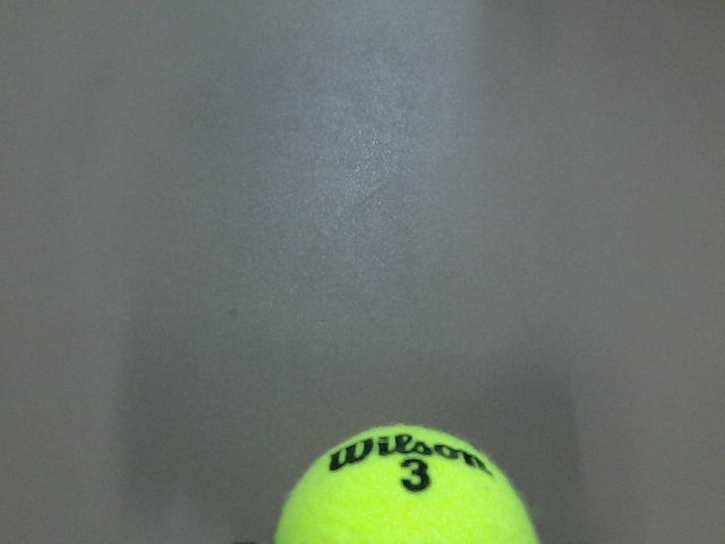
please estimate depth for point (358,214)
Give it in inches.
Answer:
7.9 inches
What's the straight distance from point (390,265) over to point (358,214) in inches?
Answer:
0.9 inches
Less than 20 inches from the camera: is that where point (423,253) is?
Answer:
yep
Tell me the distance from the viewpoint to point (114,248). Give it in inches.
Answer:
7.4 inches
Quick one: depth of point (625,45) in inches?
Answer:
9.4 inches
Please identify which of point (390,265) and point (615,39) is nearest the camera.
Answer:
point (390,265)
